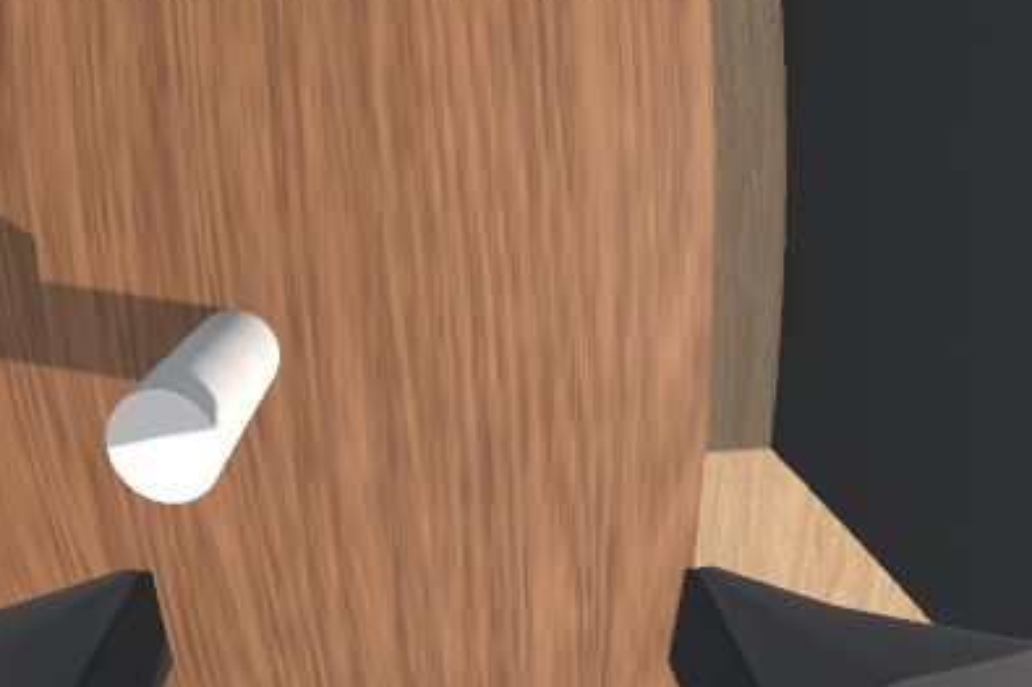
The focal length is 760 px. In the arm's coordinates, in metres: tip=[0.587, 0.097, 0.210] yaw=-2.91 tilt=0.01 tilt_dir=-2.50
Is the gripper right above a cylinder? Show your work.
Cylinder: at (194, 408)
Where the gripper would land: (421, 348)
Gap right in the image ≈ -0.051 m
Gap up in the image ≈ 0.009 m (as if seen from straight overhead; perspective puts the point's pixel below the landing spot)
Image right, in the arm's axes = (cos(yaw), sin(yaw)) = (cos(-2.91), sin(-2.91)) = (-0.973, -0.230)
Image up, in the arm's axes = (-sin(yaw), cos(yaw)) = (0.230, -0.973)
Move = gap right * image right + gap up * image up = -0.051 * (-0.973, -0.230) + 0.009 * (0.230, -0.973) = (0.052, 0.003) m
New position = tip + move = (0.587, 0.097) + (0.052, 0.003) = (0.639, 0.100) m
Distance to move = sqrt(0.052^2 + 0.003^2) = 0.052 m
Lined up (within 0.02 m)? 0.052 >= 0.02, so no
